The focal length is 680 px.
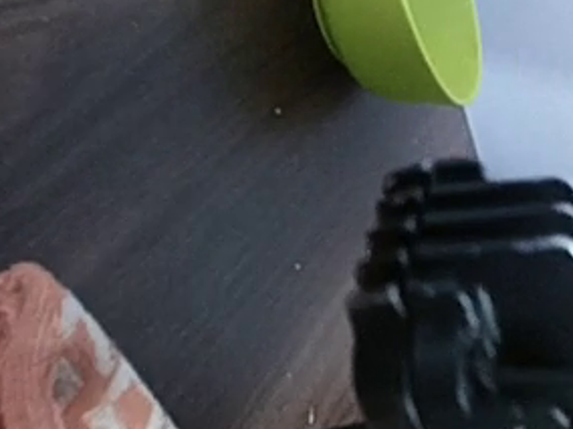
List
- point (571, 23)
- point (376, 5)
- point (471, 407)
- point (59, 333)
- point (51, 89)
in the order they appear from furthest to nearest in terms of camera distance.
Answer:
1. point (571, 23)
2. point (376, 5)
3. point (51, 89)
4. point (59, 333)
5. point (471, 407)

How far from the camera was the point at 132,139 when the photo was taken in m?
0.191

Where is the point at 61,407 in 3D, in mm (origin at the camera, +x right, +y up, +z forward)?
(-43, -37, 121)

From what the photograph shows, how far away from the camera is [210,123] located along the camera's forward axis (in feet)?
0.732

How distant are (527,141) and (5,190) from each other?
0.461m

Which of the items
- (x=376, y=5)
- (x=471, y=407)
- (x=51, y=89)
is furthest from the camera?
(x=376, y=5)

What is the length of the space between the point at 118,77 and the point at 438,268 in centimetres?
14.6

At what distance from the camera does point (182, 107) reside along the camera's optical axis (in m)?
0.212

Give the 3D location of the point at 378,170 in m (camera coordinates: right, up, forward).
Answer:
(0.045, 0.022, 0.330)

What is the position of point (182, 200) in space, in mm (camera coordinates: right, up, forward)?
(-32, 4, 207)

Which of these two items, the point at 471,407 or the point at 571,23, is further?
the point at 571,23

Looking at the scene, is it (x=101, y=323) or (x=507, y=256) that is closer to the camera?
(x=507, y=256)

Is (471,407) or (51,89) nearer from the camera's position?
(471,407)

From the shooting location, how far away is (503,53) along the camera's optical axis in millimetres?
500

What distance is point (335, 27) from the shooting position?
0.280 meters

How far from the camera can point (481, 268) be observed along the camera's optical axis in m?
0.064

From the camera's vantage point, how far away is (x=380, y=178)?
1.082 ft

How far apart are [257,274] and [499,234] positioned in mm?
172

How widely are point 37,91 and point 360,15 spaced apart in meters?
0.147

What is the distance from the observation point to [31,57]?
0.163 m

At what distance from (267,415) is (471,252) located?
0.177m

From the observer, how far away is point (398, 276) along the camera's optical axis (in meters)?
0.067
